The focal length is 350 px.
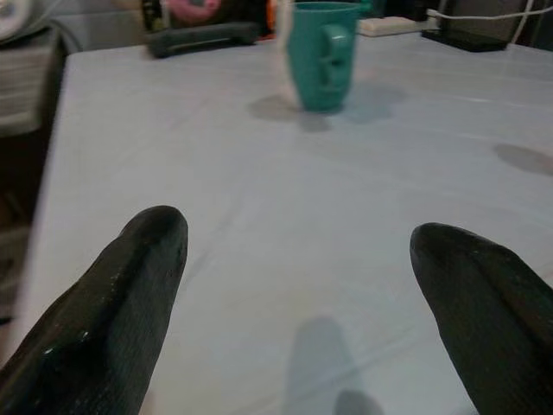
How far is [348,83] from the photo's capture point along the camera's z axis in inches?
12.78

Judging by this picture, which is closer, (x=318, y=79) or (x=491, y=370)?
(x=491, y=370)

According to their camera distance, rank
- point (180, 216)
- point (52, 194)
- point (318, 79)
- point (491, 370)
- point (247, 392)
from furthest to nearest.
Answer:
point (318, 79) > point (52, 194) > point (247, 392) > point (180, 216) > point (491, 370)

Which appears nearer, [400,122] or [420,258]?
[420,258]

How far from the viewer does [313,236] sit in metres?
0.202

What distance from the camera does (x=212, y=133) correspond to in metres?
0.322

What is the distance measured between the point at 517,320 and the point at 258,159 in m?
0.233

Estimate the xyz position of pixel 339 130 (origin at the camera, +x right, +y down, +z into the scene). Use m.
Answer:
(0.054, -0.071, 0.323)

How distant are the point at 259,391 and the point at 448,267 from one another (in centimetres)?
8.4

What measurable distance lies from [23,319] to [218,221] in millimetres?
106

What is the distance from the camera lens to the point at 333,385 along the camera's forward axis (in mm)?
130

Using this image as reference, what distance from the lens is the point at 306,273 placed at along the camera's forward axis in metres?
0.179

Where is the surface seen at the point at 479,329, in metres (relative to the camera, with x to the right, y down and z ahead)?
(0.041, 0.025, 0.072)

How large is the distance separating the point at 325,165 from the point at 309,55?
0.362 feet

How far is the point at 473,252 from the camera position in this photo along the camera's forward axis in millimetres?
76

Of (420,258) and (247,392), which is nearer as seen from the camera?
(420,258)

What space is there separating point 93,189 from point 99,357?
0.223 meters

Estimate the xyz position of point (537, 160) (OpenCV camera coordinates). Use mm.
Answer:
(202, -37, 275)

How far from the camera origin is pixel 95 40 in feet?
3.005

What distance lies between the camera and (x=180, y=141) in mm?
310

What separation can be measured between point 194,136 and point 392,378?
255mm

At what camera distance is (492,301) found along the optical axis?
6.8cm

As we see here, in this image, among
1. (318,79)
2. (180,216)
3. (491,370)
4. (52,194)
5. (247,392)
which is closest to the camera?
(491,370)
